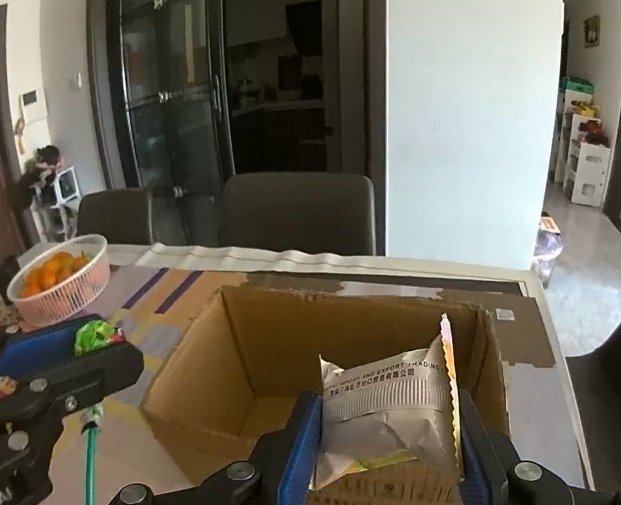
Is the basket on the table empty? No, the basket has orange fruit in it.
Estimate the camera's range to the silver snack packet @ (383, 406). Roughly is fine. 0.09 m
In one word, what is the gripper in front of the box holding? Packet
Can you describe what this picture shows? Your gripper holds a shiny silver packet over an open cardboard box on a dining table, with a basket of orange fruit to the left and chairs behind.
